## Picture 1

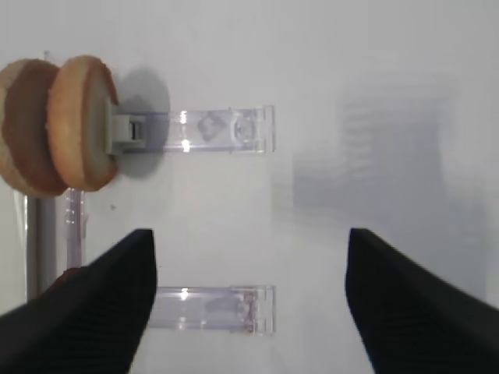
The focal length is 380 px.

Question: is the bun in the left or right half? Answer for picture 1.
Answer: left

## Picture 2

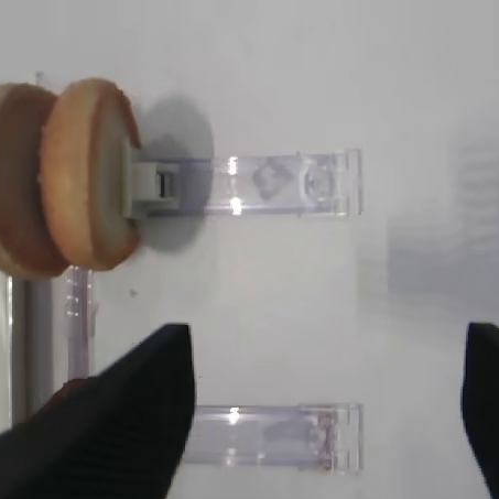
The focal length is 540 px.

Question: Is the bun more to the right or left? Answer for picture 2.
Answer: left

